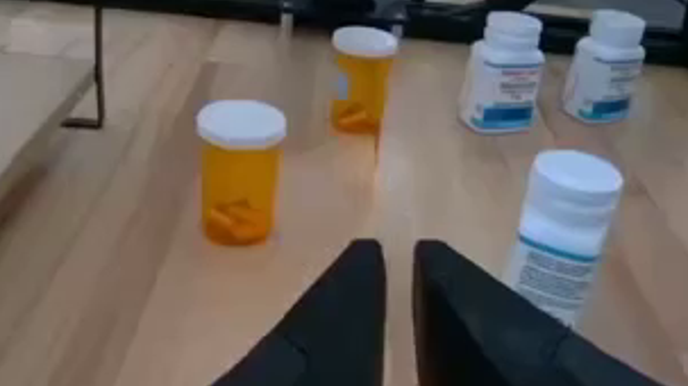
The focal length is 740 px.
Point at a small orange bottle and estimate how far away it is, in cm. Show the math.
Pixel: (239, 123)
Endpoints: (241, 101), (241, 244)
Size in pixels = 244 − 101 = 143 px
True size ≈ 7.5 cm
Depth = focal length × true size / size in pixels = 740 × 7.5 / 143 = 38.8 cm
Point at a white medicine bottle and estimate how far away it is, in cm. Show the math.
Pixel: (602, 76)
Endpoints: (591, 121), (621, 11)
Size in pixels = √((621 − 591)² + (121 − 11)²) = 114 px
True size ≈ 8.8 cm
Depth = focal length × true size / size in pixels = 740 × 8.8 / 114 = 57.1 cm
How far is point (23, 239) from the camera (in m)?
0.376
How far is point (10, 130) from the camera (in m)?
0.383
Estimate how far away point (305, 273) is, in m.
0.377
